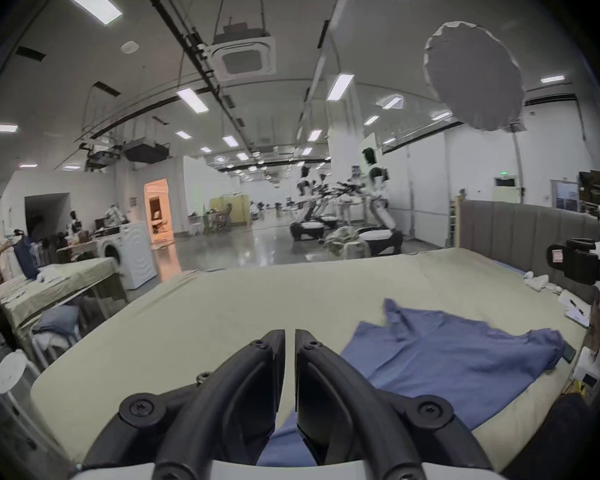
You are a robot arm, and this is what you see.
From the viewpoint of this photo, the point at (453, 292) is 0.59 m away.
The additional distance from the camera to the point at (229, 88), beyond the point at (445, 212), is 2.78 m.
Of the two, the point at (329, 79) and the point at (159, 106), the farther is the point at (329, 79).
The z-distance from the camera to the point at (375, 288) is 0.73 m.
